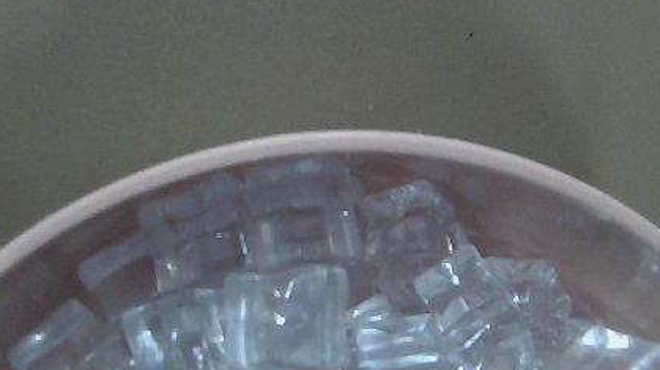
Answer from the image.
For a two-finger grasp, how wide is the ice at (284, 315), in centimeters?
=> About 2.8 cm.
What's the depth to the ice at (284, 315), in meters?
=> About 0.165 m.
